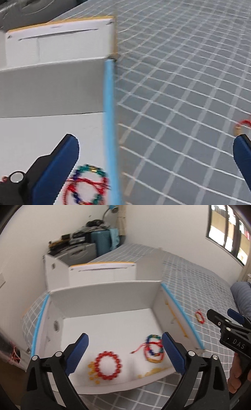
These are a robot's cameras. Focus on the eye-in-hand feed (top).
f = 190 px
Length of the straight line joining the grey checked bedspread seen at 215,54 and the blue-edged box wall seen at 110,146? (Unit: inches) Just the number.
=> 17.3
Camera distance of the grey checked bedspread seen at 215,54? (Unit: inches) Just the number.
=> 19.2
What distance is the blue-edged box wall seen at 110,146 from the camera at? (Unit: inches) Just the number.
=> 7.3
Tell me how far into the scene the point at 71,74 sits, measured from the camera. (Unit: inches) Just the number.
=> 11.6
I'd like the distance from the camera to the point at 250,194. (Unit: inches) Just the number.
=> 8.7
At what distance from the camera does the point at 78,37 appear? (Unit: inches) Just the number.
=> 19.2
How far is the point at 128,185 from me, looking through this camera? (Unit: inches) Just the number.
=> 10.5
